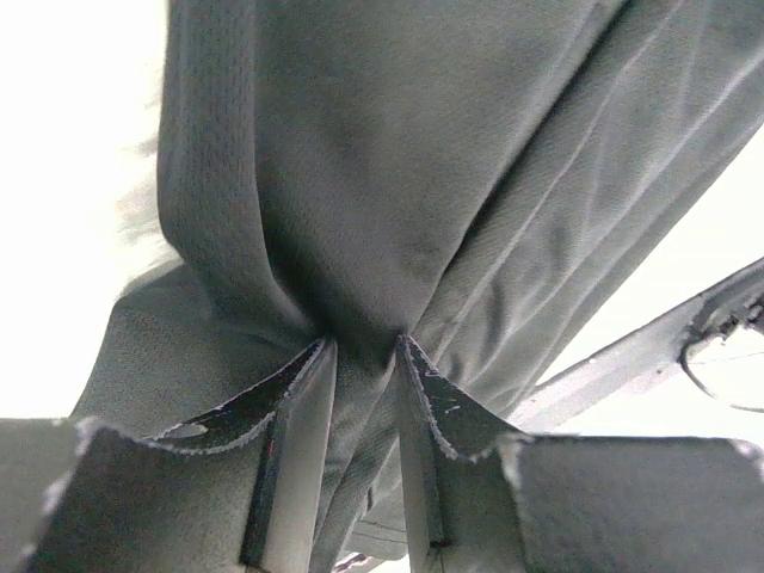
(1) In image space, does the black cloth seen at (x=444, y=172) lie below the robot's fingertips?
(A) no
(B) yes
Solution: A
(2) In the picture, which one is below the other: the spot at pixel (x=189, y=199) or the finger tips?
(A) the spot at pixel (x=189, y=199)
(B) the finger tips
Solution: B
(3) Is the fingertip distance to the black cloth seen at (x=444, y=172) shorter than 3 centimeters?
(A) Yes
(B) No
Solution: B
